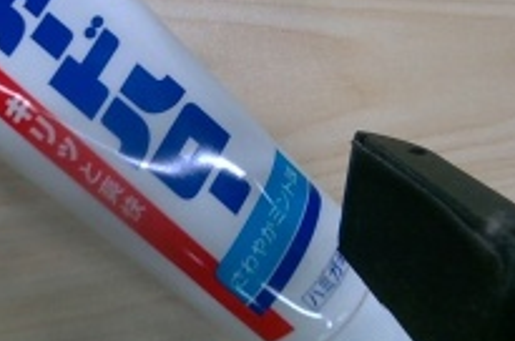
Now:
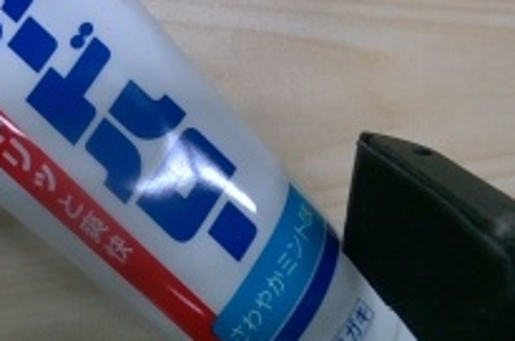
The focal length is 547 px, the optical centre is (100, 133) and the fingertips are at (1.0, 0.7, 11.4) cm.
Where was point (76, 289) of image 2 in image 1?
[92, 255]
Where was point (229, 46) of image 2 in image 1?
[218, 36]
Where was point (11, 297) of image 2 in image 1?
[35, 263]
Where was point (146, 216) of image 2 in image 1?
[155, 179]
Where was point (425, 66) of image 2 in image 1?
[393, 50]
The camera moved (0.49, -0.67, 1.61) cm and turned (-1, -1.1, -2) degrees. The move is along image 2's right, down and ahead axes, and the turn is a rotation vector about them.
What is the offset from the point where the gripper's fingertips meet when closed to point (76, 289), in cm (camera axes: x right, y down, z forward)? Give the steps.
Match in image 1: (92, 255)
Lens distortion: small
Corrected for the turn = (92, 255) rotated by (1, 1.1, 2) degrees = (98, 245)
Disparity in y = 245 - 289 = -44 px
Pixels from centre = 245 - 133 = 112 px
Depth = (focal length · move down - pixels from centre · move ahead) / disparity = (547 · (-0.67) - 112 · 1.61) / (-44) = (-366.49 - 180.32) / (-44) = -546.81 / (-44) = 12.4 cm
Right of the camera = (x - centre x) · depth / focal length = (76 - 100) · 12.4 / 547 = -0.5 cm
Down from the camera = (y - centre y) · depth / focal length = (289 - 133) · 12.4 / 547 = 3.5 cm
From the fingertips = (right, down, depth) - fingertips = (-0.5, 3.5, 12.4) - (1.0, 0.7, 11.4) = (-1.5, 2.8, 1.0) cm
If I closed now, would that point be between the fingertips? no
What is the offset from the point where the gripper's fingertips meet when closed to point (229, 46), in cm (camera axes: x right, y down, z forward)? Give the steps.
Match in image 1: (218, 36)
Lens distortion: small
Corrected for the turn = (218, 36) rotated by (1, 1.1, 2) degrees = (233, 30)
Disparity in y = 30 - 46 = -16 px
Pixels from centre = 30 - 133 = -103 px
Depth = (focal length · move down - pixels from centre · move ahead) / disparity = (547 · (-0.67) - (-103) · 1.61) / (-16) = (-366.49 - (-165.83)) / (-16) = -200.66 / (-16) = 12.5 cm
Right of the camera = (x - centre x) · depth / focal length = (229 - 100) · 12.5 / 547 = 2.9 cm
Down from the camera = (y - centre y) · depth / focal length = (46 - 133) · 12.5 / 547 = -2.0 cm
From the fingertips = (right, down, depth) - fingertips = (2.9, -2.0, 12.5) - (1.0, 0.7, 11.4) = (1.9, -2.7, 1.1) cm
If I closed now, would that point be between the fingertips? no
